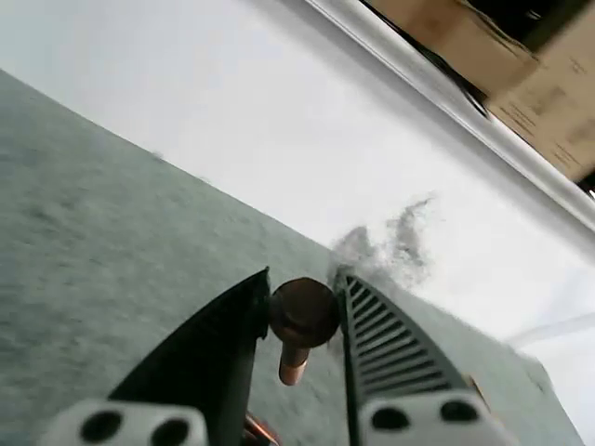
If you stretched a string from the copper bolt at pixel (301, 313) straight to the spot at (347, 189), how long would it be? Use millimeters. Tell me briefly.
Estimated: 425mm.

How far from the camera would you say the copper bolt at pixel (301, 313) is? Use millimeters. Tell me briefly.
Somewhere near 121mm.

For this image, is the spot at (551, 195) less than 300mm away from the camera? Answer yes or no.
No.

